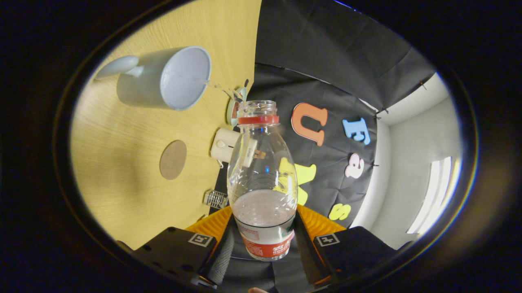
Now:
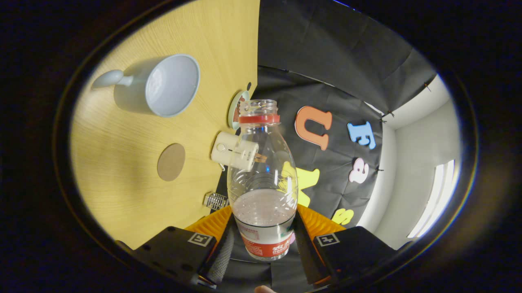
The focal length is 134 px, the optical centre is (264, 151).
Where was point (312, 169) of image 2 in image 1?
[309, 164]
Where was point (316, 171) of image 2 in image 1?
[313, 166]
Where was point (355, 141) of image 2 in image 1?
[351, 137]
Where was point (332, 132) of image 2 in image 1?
[327, 128]
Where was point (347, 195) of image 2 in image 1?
[344, 190]
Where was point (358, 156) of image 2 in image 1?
[354, 152]
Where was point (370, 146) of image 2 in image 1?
[365, 142]
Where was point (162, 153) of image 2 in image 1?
[164, 150]
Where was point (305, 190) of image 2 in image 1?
[302, 185]
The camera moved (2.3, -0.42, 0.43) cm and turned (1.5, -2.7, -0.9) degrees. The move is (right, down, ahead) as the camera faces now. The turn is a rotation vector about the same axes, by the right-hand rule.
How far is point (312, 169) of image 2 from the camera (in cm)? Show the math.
In image 1: (309, 164)
Lens distortion: small
Without the rotation = (309, 164) rotated by (-1.5, 2.7, 0.9) degrees = (316, 169)
Disparity in x = 316 - 312 = 4 px, too small to triangulate
Depth ≈ 90.0 cm
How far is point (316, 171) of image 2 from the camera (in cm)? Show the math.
In image 1: (313, 166)
Lens distortion: small
Without the rotation = (313, 166) rotated by (-1.5, 2.7, 0.9) degrees = (320, 171)
Disparity in x = 320 - 316 = 4 px, too small to triangulate
Depth ≈ 90.2 cm
